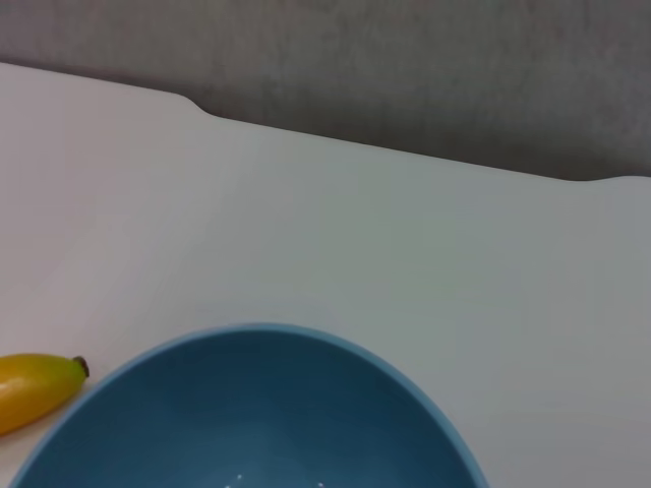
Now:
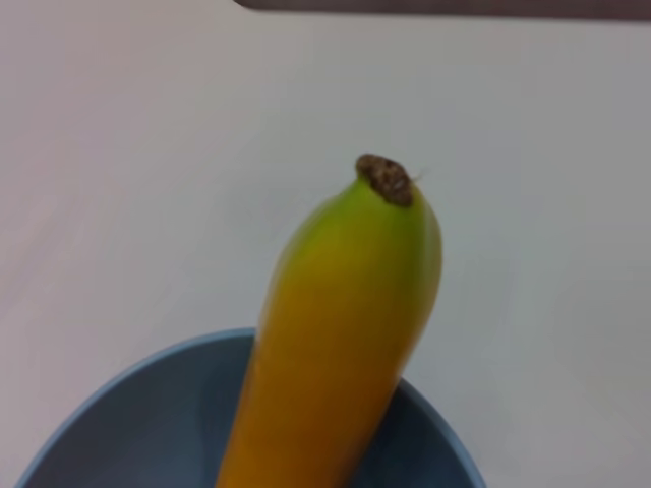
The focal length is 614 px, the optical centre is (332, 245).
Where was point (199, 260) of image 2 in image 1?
[121, 321]
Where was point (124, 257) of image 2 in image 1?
[50, 310]
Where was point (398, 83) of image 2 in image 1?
[327, 196]
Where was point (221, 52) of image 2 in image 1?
[178, 147]
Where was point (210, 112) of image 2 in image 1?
[157, 195]
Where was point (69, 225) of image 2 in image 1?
[4, 274]
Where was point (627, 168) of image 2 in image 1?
[504, 291]
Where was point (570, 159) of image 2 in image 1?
[459, 277]
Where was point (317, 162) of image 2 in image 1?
[246, 250]
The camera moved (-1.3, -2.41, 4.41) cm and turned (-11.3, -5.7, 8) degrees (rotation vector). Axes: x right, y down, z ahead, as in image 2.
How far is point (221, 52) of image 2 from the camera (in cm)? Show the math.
Match in image 1: (178, 147)
Lens distortion: small
Corrected for the turn = (178, 147) rotated by (11.3, 5.7, -8) degrees = (215, 40)
Disparity in y = 40 − 52 = -12 px
Pixels from centre = 40 − 245 = -205 px
Depth = (focal length × move down − pixels from centre × move ahead) / disparity = (614 × (-2.41) − (-205) × 4.41) / (-12) = (-1479.74 − (-904.05)) / (-12) = -575.69 / (-12) = 48.0 cm
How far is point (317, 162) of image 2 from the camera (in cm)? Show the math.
Match in image 1: (246, 250)
Lens distortion: small
Corrected for the turn = (246, 250) rotated by (11.3, 5.7, -8) degrees = (300, 136)
Disparity in y = 136 − 162 = -26 px
Pixels from centre = 136 − 245 = -109 px
Depth = (focal length × move down − pixels from centre × move ahead) / disparity = (614 × (-2.41) − (-109) × 4.41) / (-26) = (-1479.74 − (-480.69)) / (-26) = -999.05 / (-26) = 38.4 cm
